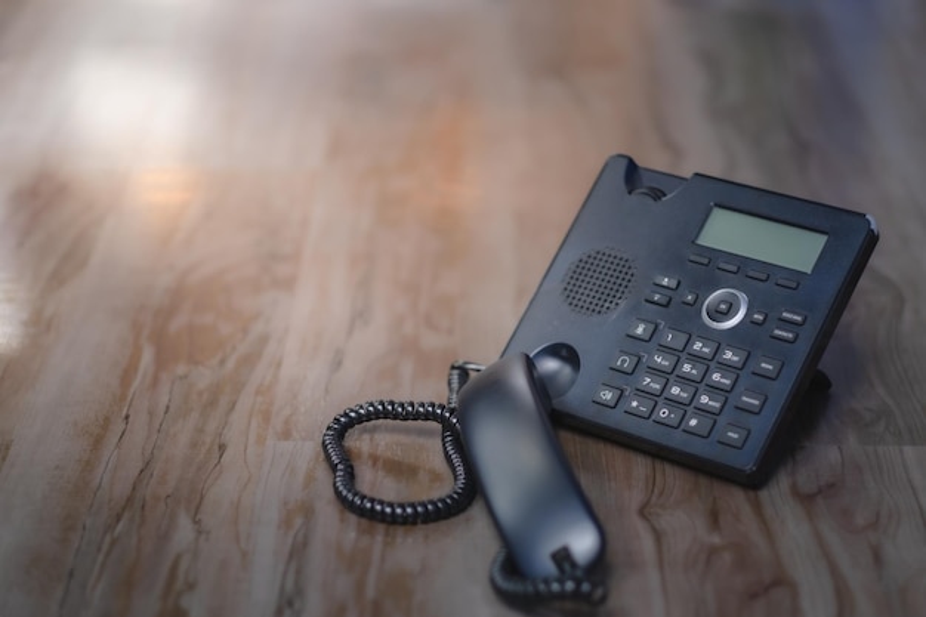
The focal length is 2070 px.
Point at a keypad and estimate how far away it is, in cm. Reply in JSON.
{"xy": [695, 366], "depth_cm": 148.0}
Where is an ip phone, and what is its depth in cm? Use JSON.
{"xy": [638, 360], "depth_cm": 149.9}
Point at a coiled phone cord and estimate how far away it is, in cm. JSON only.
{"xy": [443, 503], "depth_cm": 143.4}
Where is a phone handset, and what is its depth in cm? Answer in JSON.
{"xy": [527, 472], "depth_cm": 138.9}
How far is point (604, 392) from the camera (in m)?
1.496
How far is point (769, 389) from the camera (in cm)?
145.2
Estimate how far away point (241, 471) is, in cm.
148.7
